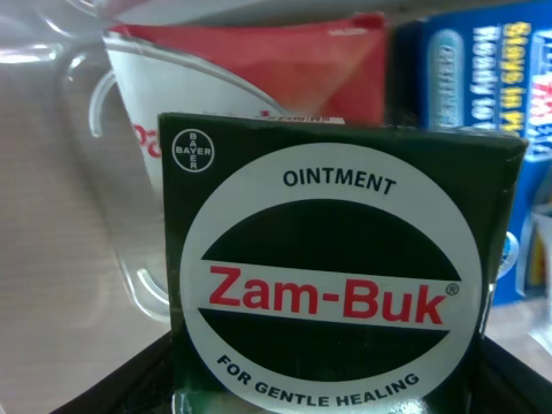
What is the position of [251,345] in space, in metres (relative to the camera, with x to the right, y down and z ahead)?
(-0.004, 0.026, 0.070)

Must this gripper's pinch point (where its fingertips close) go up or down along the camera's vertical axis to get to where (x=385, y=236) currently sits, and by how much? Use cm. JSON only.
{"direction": "up", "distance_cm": 2.9}

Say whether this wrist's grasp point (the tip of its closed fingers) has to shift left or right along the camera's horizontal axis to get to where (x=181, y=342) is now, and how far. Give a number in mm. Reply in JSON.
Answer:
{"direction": "left", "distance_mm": 27}

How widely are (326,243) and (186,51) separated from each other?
0.060 meters

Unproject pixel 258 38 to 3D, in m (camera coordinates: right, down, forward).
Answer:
(-0.004, -0.042, 0.094)

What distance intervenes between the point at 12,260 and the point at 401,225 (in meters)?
0.162

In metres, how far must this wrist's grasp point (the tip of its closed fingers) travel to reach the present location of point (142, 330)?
0.105

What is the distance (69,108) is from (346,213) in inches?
4.73

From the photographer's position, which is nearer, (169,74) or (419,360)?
(419,360)

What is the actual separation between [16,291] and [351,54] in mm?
163

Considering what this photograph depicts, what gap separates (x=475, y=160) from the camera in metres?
0.058

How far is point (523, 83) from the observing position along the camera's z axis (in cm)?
9.8

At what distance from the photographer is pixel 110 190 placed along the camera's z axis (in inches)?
5.89

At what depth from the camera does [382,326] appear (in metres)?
0.066

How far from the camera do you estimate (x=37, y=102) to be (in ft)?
0.459

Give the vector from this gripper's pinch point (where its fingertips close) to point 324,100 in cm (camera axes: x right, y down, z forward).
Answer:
(0.5, -6.3, 0.7)

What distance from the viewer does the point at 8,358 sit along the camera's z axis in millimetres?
177

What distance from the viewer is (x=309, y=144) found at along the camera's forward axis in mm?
61

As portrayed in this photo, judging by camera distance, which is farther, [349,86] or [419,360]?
[349,86]

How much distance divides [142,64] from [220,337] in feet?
0.219

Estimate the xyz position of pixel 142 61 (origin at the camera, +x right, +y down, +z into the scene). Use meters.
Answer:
(-0.032, -0.035, 0.094)

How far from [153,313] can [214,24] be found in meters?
0.119

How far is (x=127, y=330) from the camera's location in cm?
17.2

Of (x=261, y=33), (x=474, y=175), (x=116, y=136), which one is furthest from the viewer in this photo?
(x=116, y=136)

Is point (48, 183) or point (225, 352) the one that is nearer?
point (225, 352)

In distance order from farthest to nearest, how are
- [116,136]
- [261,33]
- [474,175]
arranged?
[116,136]
[261,33]
[474,175]

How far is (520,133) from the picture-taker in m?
0.104
